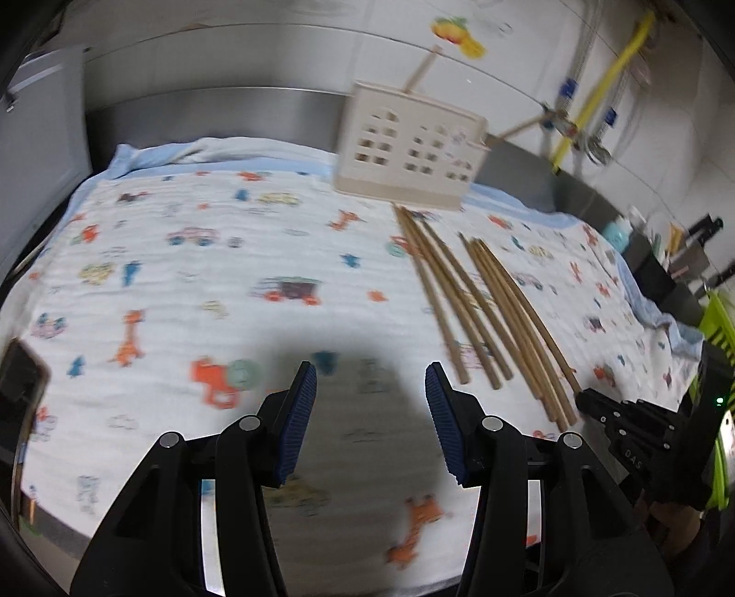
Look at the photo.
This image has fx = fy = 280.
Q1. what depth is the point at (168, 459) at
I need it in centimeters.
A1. 5.4 cm

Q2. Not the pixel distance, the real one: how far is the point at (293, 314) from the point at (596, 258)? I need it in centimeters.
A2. 59.7 cm

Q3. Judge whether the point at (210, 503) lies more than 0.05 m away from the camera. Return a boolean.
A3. true

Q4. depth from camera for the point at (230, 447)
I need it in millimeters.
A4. 63 mm

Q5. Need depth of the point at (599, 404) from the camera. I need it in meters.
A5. 0.176 m

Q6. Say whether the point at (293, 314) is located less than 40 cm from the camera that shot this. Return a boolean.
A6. true

